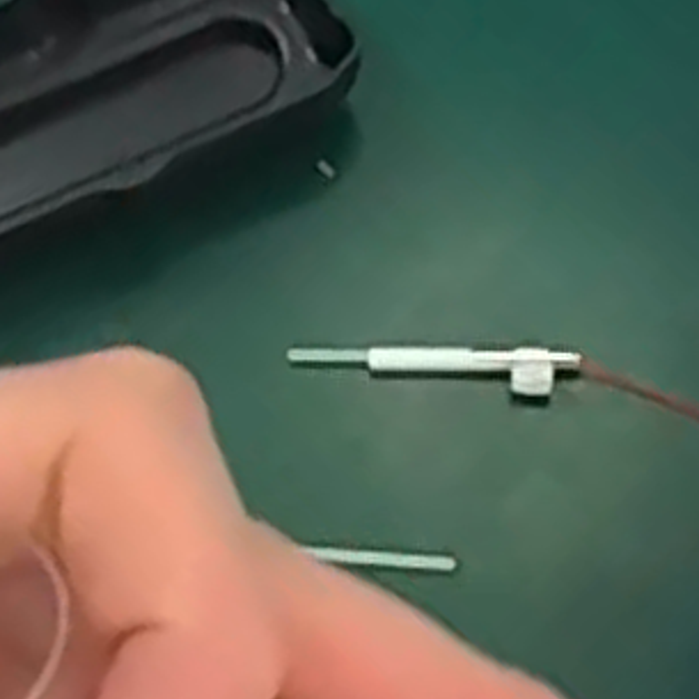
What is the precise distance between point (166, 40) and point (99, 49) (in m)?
0.01

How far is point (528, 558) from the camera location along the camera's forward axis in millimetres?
338

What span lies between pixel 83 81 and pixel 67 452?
25.0 cm

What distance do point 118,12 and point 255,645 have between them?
25.5 centimetres

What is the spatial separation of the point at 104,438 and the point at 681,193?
0.837 ft

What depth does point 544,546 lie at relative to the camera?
339 mm

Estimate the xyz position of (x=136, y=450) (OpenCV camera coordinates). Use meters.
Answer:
(-0.017, 0.008, 0.132)

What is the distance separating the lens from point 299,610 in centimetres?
14.5

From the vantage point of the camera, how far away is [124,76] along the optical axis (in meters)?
0.37

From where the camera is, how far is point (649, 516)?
339 millimetres

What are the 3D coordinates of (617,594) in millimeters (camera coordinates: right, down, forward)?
(55, 51, 333)

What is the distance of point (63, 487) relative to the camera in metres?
0.13

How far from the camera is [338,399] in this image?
1.132 feet

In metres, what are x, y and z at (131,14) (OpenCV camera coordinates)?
(-0.049, -0.075, 0.365)

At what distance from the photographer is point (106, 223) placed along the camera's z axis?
0.34 meters

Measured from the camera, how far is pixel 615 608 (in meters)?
0.33
